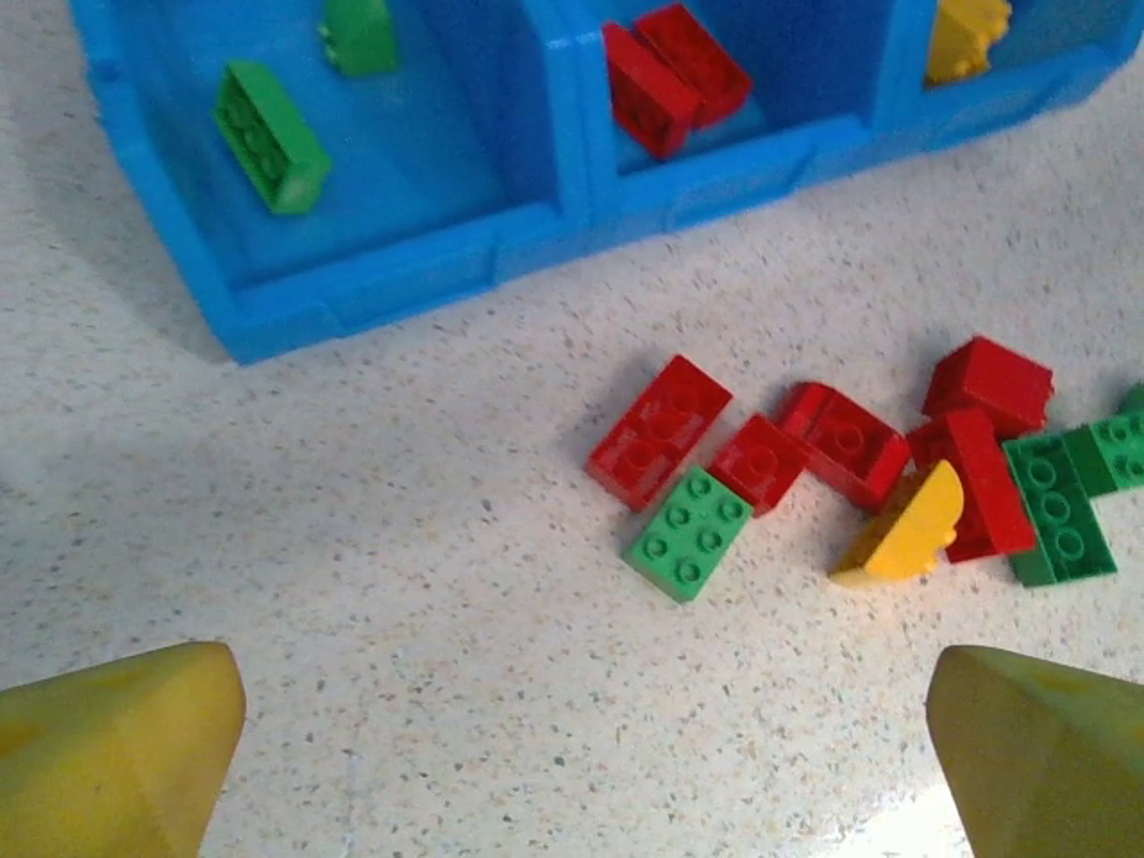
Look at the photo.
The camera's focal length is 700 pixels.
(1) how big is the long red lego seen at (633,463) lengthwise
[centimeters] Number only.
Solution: 6.5
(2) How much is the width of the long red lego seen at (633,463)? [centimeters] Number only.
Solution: 3.1
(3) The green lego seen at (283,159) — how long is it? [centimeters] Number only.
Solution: 7.1
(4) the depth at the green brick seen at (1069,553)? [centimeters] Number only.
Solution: 30.0
